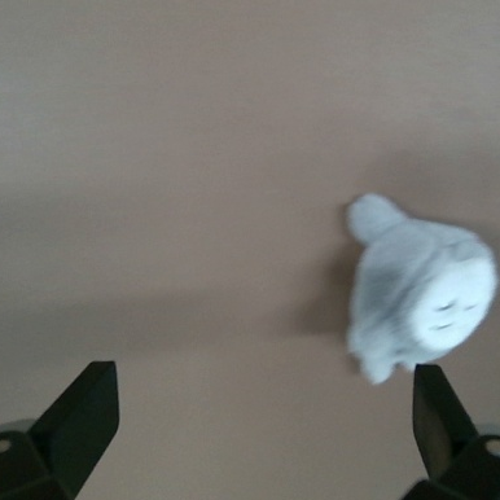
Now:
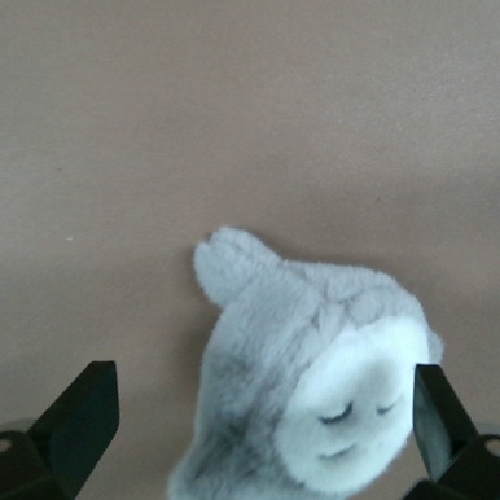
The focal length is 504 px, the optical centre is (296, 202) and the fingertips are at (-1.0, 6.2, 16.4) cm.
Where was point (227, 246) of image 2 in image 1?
[372, 206]
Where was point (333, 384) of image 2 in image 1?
[442, 291]
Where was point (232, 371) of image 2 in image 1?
[383, 279]
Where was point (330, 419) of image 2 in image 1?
[440, 308]
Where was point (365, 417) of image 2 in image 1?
[459, 310]
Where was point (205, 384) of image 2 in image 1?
[364, 285]
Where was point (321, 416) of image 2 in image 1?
[435, 307]
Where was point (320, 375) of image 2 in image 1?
[436, 285]
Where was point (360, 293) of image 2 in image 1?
[459, 242]
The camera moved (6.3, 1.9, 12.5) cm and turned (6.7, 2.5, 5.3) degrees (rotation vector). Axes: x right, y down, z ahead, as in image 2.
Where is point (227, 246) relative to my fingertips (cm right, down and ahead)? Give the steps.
Match in image 1: (372, 206)
Lens distortion: small
Corrected for the turn = (372, 206) rotated by (-6.7, -2.5, -5.3) degrees = (353, 259)
Disparity in x = 353 - 227 = 126 px
Pixels from centre = 353 - 296 = 57 px
Depth = (focal length * move right - pixels from centre * move ahead) / disparity = (504 * 6.3 - 57 * 12.5) / 126 = (3175.2 - 712.5) / 126 = 2462.7 / 126 = 19.5 cm
Right of the camera = (x - centre x) * depth / focal length = (227 - 296) * 19.5 / 504 = -2.7 cm
Down from the camera = (y - centre y) * depth / focal length = (246 - 202) * 19.5 / 504 = 1.7 cm
From the fingertips = (right, down, depth) - fingertips = (-2.7, 1.7, 19.5) - (-1.0, 6.2, 16.4) = (-1.7, -4.5, 3.1) cm
Would closing now pinch that exact spot? no
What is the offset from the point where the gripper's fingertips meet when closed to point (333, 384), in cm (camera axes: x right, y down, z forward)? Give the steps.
Match in image 1: (442, 291)
Lens distortion: small
Corrected for the turn = (442, 291) rotated by (-6.7, -2.5, -5.3) degrees = (432, 339)
Disparity in x = 432 - 333 = 99 px
Pixels from centre = 432 - 296 = 136 px
Depth = (focal length * move right - pixels from centre * move ahead) / disparity = (504 * 6.3 - 136 * 12.5) / 99 = (3175.2 - 1700) / 99 = 1475.2 / 99 = 14.9 cm
Right of the camera = (x - centre x) * depth / focal length = (333 - 296) * 14.9 / 504 = 1.1 cm
Down from the camera = (y - centre y) * depth / focal length = (384 - 202) * 14.9 / 504 = 5.4 cm
From the fingertips = (right, down, depth) - fingertips = (1.1, 5.4, 14.9) - (-1.0, 6.2, 16.4) = (2.1, -0.8, -1.5) cm
Would closing now pinch that exact spot? maybe
